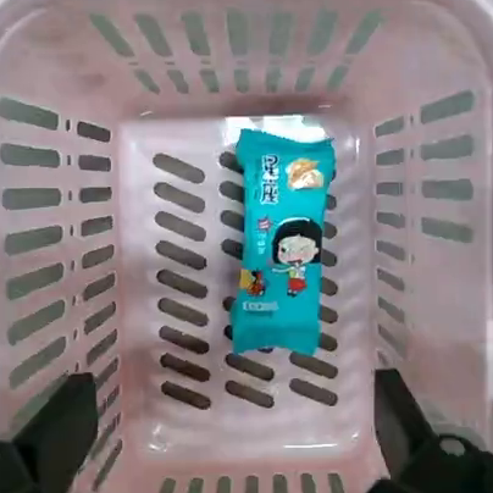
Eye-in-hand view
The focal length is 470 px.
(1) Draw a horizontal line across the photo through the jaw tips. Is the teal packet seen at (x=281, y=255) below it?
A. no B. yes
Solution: A
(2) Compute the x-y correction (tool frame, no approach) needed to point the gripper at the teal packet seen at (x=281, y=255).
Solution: 0.7 in to the right, then 0.6 in up.
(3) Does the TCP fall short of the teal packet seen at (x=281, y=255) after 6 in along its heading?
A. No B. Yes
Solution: A
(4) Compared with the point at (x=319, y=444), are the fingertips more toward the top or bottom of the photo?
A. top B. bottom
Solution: A
